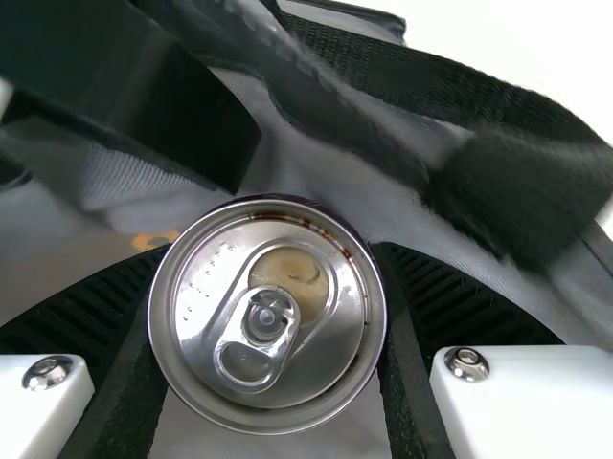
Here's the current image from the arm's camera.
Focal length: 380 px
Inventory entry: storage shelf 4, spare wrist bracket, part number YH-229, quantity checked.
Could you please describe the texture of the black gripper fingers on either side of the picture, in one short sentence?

The black fingers have a ribbed texture with rows of parallel ridges.

Depth reading at the can at x=269, y=316 (millimetres)?

83 millimetres

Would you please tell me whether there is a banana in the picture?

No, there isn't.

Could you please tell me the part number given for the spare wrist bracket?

The part number for the spare wrist bracket is YH-229.

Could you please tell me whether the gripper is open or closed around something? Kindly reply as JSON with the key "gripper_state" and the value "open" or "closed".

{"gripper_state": "closed"}

